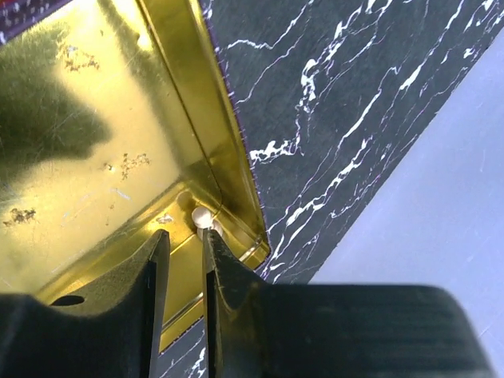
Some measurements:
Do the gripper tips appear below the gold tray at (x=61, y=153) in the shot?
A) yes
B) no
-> A
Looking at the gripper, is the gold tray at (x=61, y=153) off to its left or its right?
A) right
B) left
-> B
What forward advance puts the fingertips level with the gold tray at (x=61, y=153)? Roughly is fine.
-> 3 centimetres
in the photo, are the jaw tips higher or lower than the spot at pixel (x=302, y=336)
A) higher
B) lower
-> A
